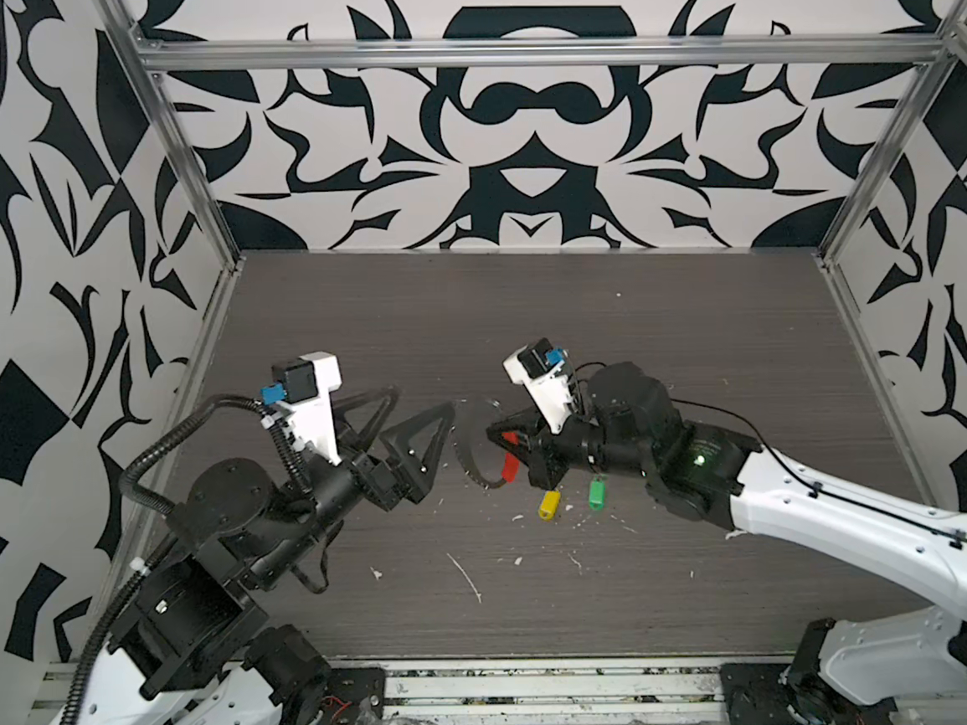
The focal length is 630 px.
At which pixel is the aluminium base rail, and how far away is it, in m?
(434, 703), 0.763 m
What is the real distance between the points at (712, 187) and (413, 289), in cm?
59.6
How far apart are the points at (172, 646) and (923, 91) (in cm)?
118.9
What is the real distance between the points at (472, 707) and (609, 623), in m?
0.196
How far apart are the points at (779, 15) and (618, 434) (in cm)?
71.7
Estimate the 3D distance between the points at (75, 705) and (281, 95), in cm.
85.6
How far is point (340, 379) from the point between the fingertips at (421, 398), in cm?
10.1
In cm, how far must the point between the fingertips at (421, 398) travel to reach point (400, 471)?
10.5
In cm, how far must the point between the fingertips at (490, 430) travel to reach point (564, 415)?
11.1
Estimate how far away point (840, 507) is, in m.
0.494
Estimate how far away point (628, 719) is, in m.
0.741
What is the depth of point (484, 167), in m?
1.129
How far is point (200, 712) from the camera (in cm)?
59.4
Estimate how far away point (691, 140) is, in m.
1.104
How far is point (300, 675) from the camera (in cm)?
65.0
